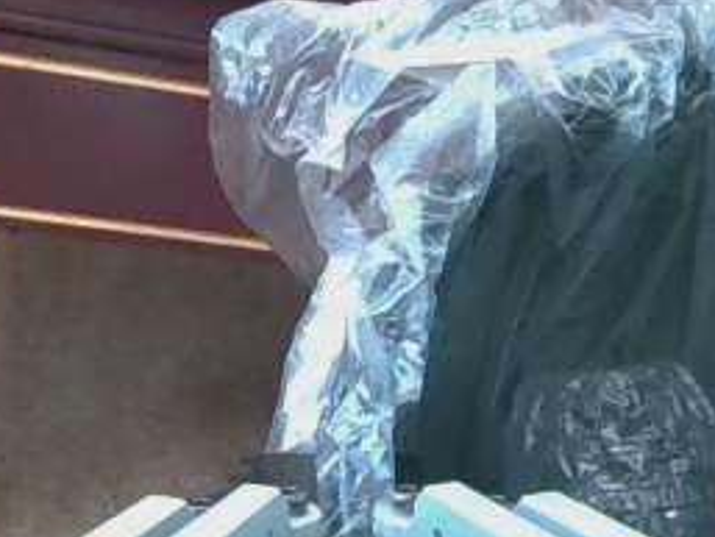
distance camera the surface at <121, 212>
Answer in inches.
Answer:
That's 23.3 inches.
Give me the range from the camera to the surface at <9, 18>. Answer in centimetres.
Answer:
Roughly 52.4 centimetres.
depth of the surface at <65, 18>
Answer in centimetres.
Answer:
Somewhere near 52.8 centimetres.
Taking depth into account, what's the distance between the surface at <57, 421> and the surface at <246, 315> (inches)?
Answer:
Roughly 10.7 inches in a straight line.
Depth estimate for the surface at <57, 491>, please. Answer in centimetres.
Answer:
Estimated at 83.7 centimetres.
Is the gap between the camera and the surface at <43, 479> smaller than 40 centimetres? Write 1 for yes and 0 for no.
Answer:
0
